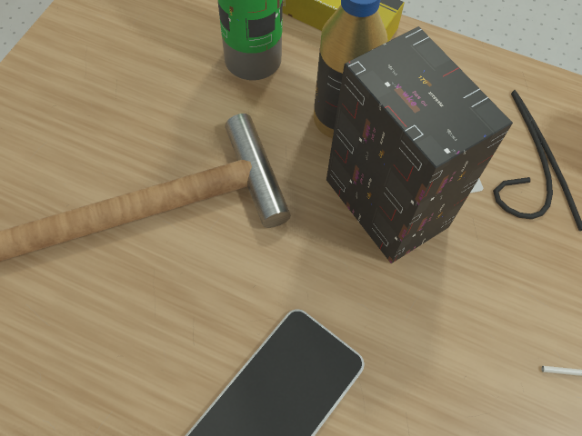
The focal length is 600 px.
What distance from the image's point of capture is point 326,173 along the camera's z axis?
0.562 m

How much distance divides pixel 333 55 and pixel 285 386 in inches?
10.50

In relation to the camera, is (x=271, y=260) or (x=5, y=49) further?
(x=5, y=49)

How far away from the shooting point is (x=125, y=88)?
0.600 m

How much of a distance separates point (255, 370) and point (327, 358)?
0.058 metres

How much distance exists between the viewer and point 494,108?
1.306ft

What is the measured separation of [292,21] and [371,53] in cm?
25.5

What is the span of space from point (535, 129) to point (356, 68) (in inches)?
10.32

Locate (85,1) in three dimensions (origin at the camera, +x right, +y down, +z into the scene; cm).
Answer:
(-22.5, -23.7, 65.1)

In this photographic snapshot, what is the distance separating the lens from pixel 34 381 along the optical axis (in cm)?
47.0

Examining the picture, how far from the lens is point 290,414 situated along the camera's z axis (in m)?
0.456

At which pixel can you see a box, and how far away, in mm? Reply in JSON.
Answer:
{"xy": [409, 141], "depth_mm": 388}

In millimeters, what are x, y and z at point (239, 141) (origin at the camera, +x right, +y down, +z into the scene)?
(-47, -71, 546)

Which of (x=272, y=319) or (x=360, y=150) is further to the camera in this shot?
(x=272, y=319)

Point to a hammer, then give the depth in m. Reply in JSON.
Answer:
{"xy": [164, 197], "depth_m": 0.519}

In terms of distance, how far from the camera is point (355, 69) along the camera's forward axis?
410 millimetres

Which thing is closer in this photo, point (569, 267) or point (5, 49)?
point (569, 267)

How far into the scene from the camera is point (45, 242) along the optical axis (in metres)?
0.505

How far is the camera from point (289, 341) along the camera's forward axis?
18.92 inches
